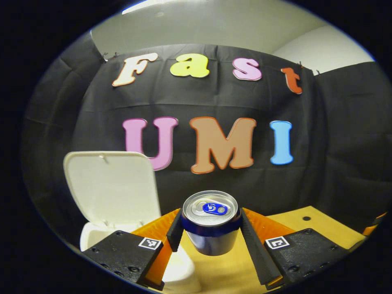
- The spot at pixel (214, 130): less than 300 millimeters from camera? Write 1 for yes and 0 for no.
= 0
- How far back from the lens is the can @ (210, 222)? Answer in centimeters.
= 9.8
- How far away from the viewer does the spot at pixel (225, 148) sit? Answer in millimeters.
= 590
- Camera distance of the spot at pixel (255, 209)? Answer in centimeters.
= 61.2
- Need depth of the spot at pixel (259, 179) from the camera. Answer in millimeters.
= 609
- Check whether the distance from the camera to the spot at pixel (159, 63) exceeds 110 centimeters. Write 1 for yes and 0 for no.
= 0
